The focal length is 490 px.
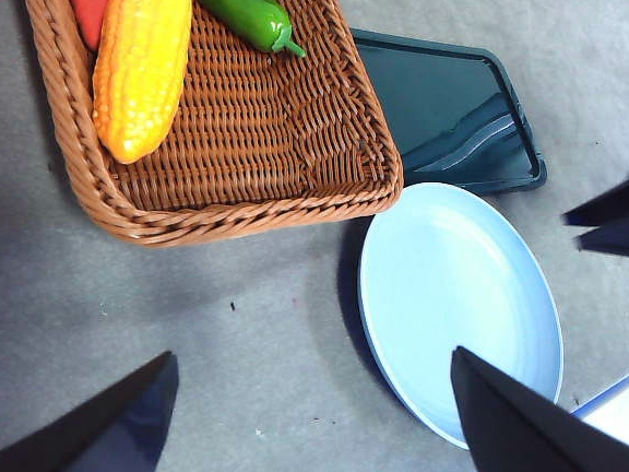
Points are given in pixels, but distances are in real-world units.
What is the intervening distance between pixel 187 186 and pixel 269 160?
6.7 cm

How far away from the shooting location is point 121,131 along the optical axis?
0.829ft

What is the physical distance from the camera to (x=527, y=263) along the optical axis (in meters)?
0.433

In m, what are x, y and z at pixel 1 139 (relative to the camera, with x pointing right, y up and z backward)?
(-0.169, 0.052, -0.270)

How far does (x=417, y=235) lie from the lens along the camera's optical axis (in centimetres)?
39.7

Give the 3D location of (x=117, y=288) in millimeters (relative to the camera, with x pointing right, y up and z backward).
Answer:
(-108, -29, -272)

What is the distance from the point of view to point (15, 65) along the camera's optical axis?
290 millimetres

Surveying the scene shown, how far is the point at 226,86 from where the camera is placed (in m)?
0.348

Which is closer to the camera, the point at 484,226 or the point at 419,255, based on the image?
the point at 419,255

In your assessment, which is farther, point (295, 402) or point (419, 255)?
point (419, 255)

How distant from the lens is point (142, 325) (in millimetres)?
271

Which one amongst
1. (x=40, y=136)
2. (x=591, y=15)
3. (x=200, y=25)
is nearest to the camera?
(x=40, y=136)

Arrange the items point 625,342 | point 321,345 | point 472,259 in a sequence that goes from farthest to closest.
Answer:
point 625,342
point 472,259
point 321,345

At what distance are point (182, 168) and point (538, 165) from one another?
1.272 ft

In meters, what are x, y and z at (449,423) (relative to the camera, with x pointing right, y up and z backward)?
(0.091, -0.127, -0.334)

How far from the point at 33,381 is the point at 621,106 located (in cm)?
79.4

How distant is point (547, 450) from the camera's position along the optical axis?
79 mm

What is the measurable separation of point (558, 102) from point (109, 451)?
66.3 centimetres

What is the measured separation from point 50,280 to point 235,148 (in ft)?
0.456

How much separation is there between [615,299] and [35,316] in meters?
0.530

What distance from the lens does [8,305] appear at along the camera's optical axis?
0.798 ft

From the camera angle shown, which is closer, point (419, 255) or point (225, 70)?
point (225, 70)

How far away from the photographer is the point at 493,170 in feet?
1.600
